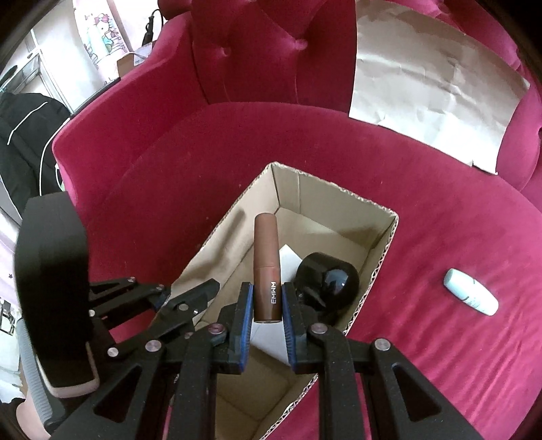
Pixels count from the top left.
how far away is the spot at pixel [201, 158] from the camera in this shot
about 32.3 cm
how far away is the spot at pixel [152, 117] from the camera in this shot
about 38.0 cm
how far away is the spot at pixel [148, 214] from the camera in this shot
about 28.7 cm
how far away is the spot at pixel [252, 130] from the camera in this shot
about 33.4 cm
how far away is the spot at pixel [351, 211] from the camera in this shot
about 16.7 cm
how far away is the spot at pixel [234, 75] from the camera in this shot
about 38.2 cm
